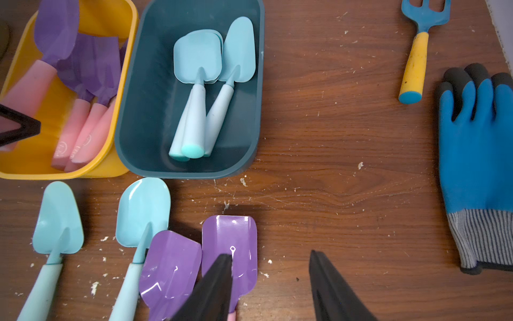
Question: Sweeping the purple blade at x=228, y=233 away from the yellow handle means moving it which way in the image, left or right?
Answer: Left.

Question: If someone crossed the blue glove over to the gripper's opposite side, would it move right or left as seen by the camera?
Answer: Left.

Question: Working up from the photo's lower edge, would the purple blade be met later than the yellow handle?
Answer: No.

Question: If the gripper's shell got scuffed by the yellow handle, which side, right or left in the camera's view, would the scuff least likely be on?
Answer: Left.

Question: With left and right reversed by mistake, which of the blue glove or the purple blade would be picked as 'the one on the right'?
Answer: The purple blade.

Question: Treated as a south-up map, would the yellow handle lie to the south of the purple blade?
Answer: Yes.

